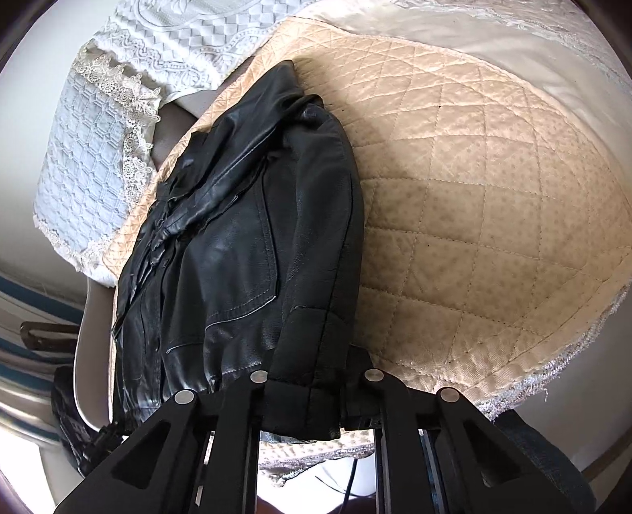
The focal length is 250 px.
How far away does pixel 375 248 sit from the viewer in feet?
0.401

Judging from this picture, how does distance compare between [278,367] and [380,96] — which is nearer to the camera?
[278,367]

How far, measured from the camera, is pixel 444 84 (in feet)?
0.414

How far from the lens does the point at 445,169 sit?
0.111m

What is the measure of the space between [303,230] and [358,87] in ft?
0.541

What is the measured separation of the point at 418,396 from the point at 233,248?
0.173 metres

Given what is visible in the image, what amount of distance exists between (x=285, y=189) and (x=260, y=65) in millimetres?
405

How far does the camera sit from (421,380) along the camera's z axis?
0.293 feet

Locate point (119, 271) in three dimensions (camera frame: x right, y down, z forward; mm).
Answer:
(-626, 38, 599)

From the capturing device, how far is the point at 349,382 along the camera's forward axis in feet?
0.245

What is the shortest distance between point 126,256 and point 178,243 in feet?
1.536

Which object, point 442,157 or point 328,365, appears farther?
point 442,157

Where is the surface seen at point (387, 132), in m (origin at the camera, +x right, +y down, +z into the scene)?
(0.047, -0.082, 0.143)

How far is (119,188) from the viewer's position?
1.595 ft

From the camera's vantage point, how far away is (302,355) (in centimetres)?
7.8

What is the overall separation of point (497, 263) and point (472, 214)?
0.026 metres

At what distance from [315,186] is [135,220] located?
0.652 metres

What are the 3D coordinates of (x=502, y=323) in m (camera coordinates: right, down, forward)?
(0.076, 0.026, 0.076)

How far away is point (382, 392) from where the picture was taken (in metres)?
0.066

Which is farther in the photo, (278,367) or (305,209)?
(305,209)

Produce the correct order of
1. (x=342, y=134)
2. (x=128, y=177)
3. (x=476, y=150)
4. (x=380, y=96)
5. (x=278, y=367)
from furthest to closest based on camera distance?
(x=128, y=177)
(x=380, y=96)
(x=342, y=134)
(x=476, y=150)
(x=278, y=367)

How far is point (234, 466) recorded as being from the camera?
0.038 meters

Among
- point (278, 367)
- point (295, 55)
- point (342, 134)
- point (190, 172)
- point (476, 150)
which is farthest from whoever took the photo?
point (190, 172)
